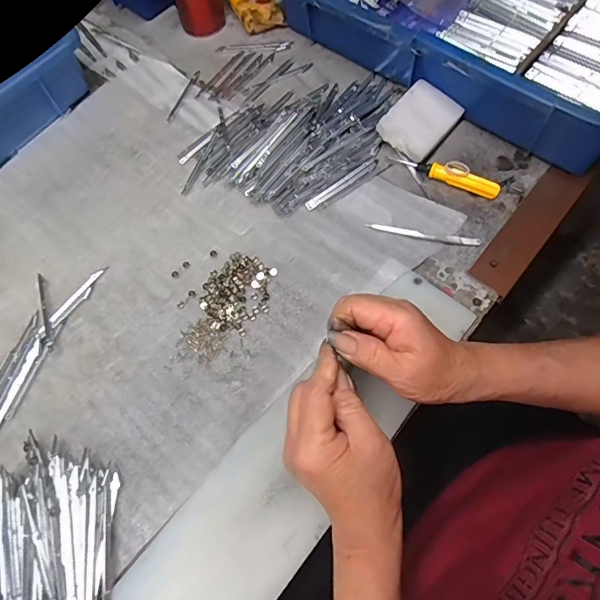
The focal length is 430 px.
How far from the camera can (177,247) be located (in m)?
0.43

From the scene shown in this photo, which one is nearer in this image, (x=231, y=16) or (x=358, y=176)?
(x=358, y=176)

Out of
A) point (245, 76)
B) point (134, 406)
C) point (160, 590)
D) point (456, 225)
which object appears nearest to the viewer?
point (160, 590)

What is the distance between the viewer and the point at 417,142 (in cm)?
43.4

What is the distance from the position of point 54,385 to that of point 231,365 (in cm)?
16.0

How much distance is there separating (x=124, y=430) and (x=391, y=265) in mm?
274

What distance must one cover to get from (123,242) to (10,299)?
0.396 feet

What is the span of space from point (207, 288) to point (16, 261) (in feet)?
0.67

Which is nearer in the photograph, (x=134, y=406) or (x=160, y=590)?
(x=160, y=590)

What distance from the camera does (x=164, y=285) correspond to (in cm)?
41.3

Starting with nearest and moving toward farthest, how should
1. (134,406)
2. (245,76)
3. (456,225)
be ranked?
(134,406), (456,225), (245,76)

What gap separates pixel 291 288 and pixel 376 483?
0.642 ft

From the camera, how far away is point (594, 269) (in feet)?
3.45

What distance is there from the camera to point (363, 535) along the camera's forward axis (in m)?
0.26

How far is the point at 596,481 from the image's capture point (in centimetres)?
23.5

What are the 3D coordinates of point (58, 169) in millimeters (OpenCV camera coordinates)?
(-268, -146, 469)

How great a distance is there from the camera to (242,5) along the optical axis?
51.6 centimetres

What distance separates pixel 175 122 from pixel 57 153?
0.444 ft

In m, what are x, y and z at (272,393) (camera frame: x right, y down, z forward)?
(-0.023, 0.078, 0.362)

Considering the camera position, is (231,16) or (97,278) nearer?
(97,278)

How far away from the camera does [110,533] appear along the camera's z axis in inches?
13.03

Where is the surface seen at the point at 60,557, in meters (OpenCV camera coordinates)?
(-0.175, 0.188, 0.319)

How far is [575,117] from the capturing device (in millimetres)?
365
